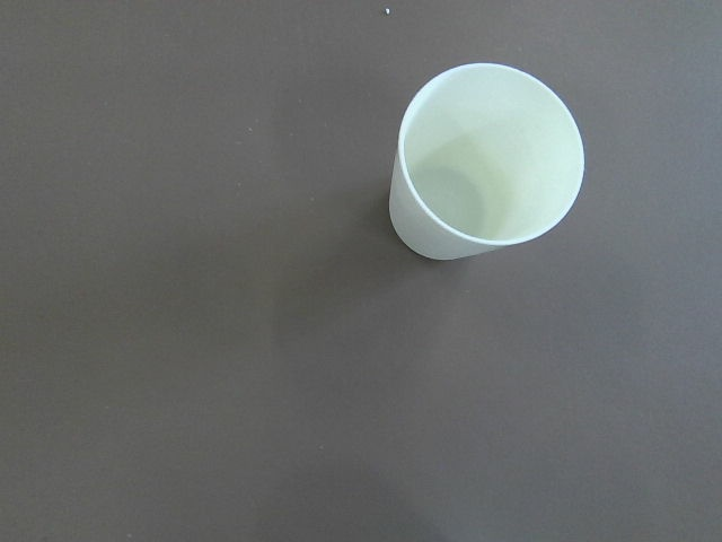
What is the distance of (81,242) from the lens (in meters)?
0.264

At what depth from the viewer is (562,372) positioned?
0.281 metres

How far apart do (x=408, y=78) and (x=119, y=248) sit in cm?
18.3

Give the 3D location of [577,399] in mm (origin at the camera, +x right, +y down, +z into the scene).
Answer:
(115, 67, 280)

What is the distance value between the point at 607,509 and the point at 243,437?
0.625 feet

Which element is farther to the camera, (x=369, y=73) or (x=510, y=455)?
(x=369, y=73)

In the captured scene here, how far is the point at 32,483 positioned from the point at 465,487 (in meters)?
0.207

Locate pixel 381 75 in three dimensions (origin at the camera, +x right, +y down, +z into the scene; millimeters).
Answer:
(12, -113, 299)

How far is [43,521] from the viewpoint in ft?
0.787

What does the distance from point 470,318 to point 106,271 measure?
0.189 meters

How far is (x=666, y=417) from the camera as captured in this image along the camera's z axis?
283mm

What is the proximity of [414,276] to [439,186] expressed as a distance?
5.2 centimetres

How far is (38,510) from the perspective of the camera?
0.240m

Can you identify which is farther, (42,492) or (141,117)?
(141,117)

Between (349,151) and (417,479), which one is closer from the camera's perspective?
(417,479)

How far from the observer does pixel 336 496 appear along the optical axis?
0.843 ft

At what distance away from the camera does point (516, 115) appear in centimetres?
23.7

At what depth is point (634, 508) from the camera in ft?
0.895

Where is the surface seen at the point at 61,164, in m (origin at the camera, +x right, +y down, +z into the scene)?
(-0.154, -0.056, 0.269)

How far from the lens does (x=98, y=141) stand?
27.4cm

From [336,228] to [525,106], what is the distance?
0.110m
